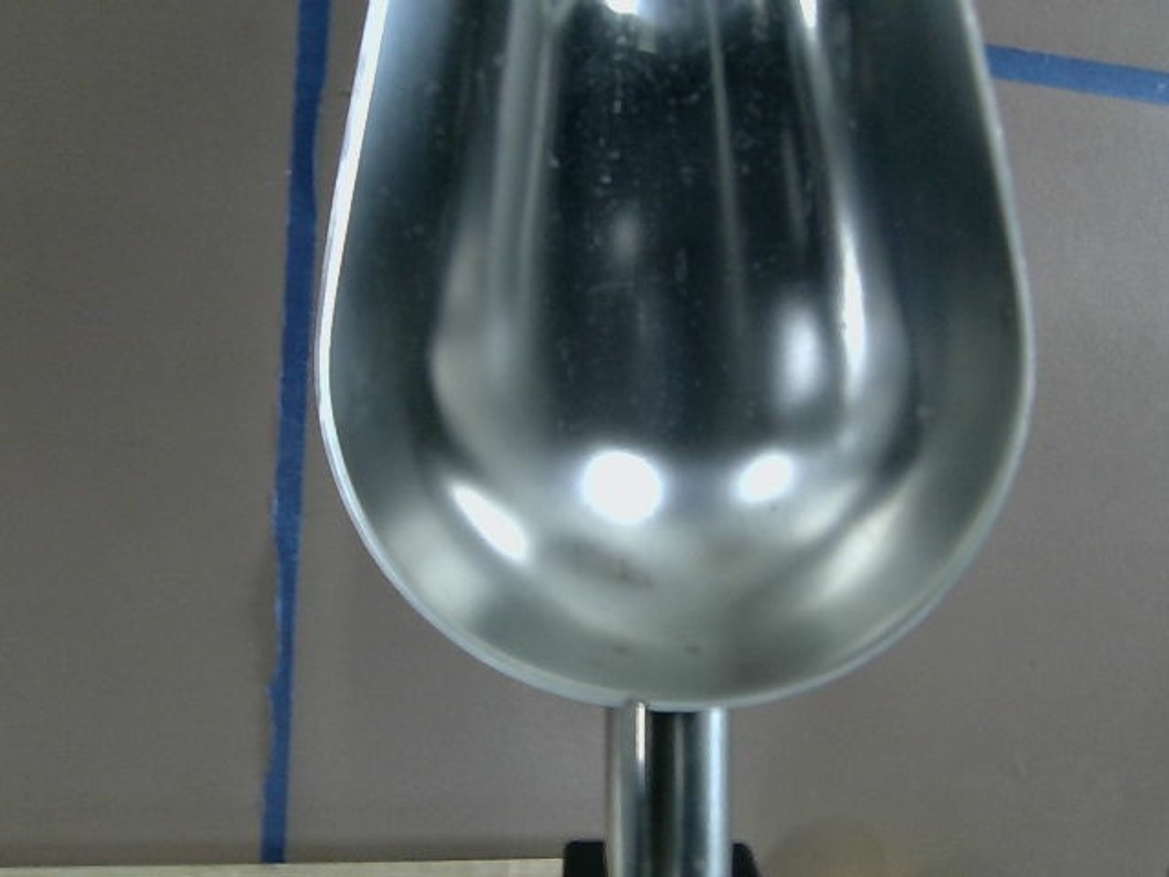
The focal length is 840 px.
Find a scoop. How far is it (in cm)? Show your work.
Position in the image: (676, 342)
Edge pixels: (326, 438), (1021, 438)
Size in pixels = 1021 - 326 = 695 px
Physical size ≈ 12.5 cm
Depth = focal length * physical size / size in pixels = 840 * 12.5 / 695 = 15.1 cm
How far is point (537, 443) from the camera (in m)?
0.16
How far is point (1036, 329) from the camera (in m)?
0.31
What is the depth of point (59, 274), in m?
0.28
